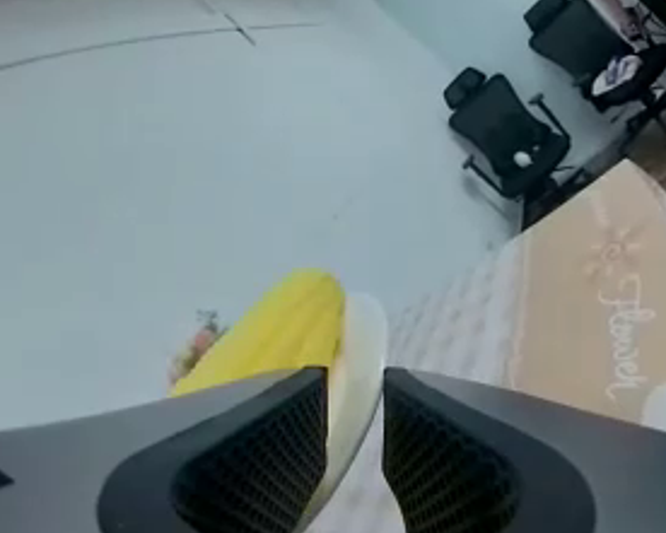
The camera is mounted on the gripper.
the spot at (416, 153) distance from lens: 80.2 inches
the table at pixel (626, 293) depth estimate: 14.2 inches
the spot at (411, 119) vs the spot at (541, 252) depth delta: 64.5 inches
